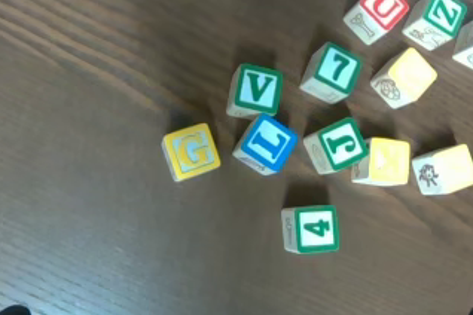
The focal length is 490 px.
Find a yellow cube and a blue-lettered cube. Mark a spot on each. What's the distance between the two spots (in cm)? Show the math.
Yellow cube: pixel (189, 149), depth ≈ 31.1 cm
Blue-lettered cube: pixel (268, 140), depth ≈ 32.2 cm
Offset in the image plane ≈ 5.1 cm
Depth offset = 32.2 − 31.1 = 1.1 cm
Total distance = √(offset in the image plane² + depth offset²) = √(5.1² + 1.1²) = 5.2 cm
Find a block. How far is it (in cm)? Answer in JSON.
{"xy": [381, 8], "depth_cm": 35.1}
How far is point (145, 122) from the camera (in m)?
0.337
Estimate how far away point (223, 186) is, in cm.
34.5
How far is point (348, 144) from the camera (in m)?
0.335
